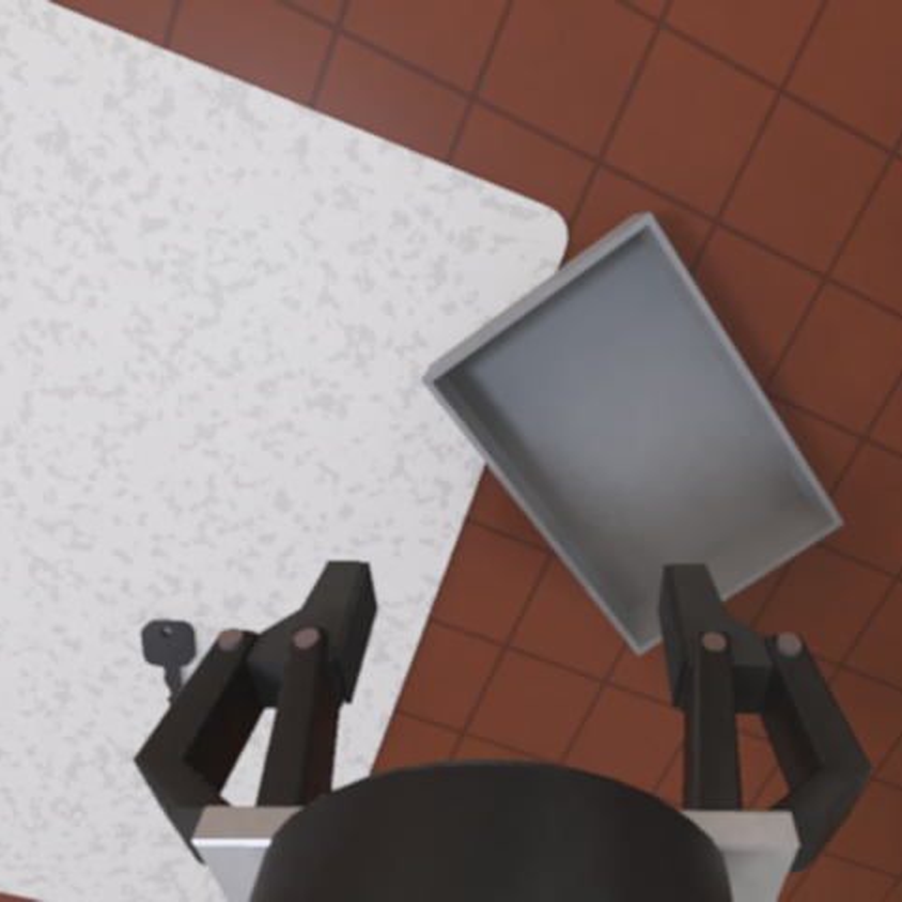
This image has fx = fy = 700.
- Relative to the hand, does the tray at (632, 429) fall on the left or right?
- Right, that's it.
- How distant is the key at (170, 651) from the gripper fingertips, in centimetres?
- 17.9 cm, roughly.
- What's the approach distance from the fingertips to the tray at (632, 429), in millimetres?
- Roughly 97 mm.
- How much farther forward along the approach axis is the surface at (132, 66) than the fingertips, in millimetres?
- About 125 mm, forward only.
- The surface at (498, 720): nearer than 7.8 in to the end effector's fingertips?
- Yes
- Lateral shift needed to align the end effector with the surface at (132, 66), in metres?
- Roughly 0.121 m left.
